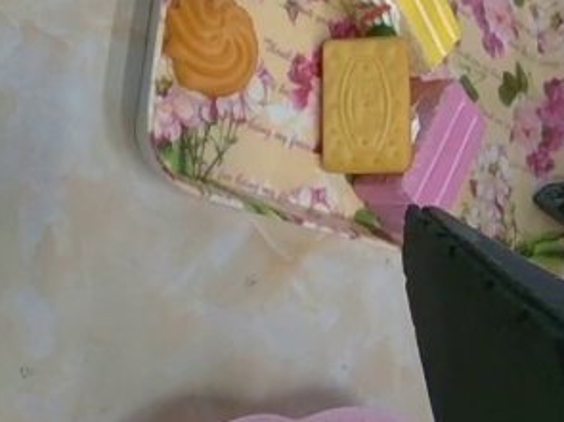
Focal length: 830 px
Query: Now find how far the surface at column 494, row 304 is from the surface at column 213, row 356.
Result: roughly 8.3 inches
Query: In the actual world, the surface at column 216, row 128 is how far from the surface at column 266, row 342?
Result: roughly 3.4 inches
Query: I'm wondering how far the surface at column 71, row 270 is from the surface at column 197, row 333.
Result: roughly 2.3 inches
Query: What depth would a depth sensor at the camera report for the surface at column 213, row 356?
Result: roughly 12.3 inches
